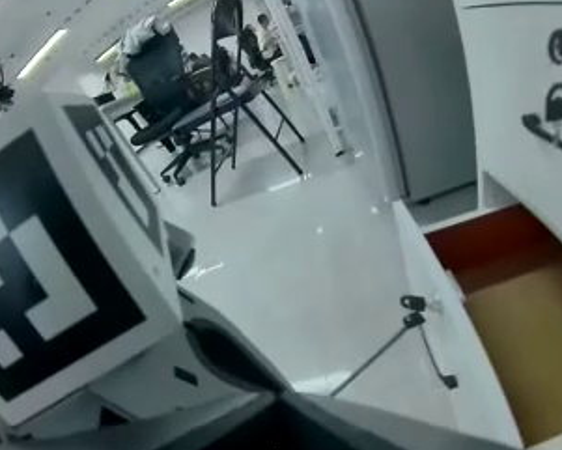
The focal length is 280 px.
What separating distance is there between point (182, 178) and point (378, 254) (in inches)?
65.23

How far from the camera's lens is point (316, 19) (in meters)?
0.619

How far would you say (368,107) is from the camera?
56.8 cm

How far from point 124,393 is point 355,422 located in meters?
0.069

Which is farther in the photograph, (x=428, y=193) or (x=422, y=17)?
(x=428, y=193)

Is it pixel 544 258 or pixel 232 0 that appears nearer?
pixel 544 258

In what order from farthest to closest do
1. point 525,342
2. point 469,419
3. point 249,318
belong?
point 249,318
point 525,342
point 469,419

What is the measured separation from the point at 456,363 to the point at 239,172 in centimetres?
148.1

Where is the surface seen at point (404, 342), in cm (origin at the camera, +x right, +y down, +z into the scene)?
(22.0, 20.7, 45.1)

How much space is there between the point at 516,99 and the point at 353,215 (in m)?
0.621

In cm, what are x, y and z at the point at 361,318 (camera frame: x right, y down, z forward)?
(16.0, 18.4, 52.9)

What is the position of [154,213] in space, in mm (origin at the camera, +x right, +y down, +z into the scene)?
(-47, -5, 99)

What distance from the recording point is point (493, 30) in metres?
0.186

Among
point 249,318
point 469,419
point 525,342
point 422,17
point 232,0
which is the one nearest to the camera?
point 469,419

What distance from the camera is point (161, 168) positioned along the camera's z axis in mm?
2384

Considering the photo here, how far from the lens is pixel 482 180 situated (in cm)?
31.8

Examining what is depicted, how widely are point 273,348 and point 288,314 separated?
8.8 centimetres

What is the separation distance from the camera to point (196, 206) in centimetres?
145.6

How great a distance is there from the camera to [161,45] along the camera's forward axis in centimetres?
187.6

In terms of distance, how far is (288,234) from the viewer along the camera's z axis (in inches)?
34.66

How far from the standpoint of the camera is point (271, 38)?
161.24 inches

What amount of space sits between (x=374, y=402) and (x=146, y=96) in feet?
7.805

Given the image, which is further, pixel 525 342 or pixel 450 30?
pixel 450 30
